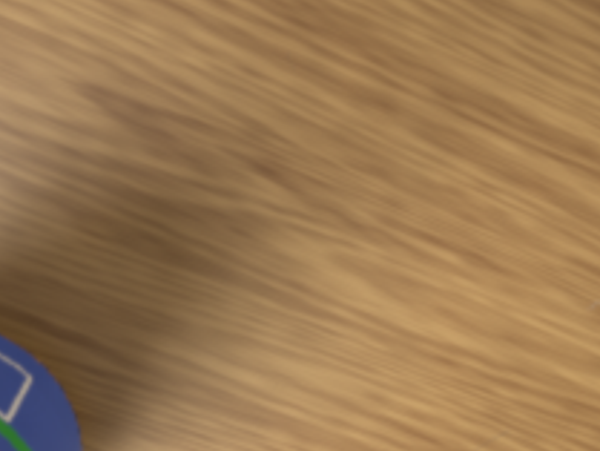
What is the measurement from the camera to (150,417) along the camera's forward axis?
207mm

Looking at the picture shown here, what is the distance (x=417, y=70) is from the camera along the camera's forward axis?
0.190 metres

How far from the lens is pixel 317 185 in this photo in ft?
0.640

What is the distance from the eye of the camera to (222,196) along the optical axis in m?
0.194

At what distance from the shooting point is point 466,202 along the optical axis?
0.652 ft

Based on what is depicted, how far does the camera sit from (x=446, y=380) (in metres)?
0.210
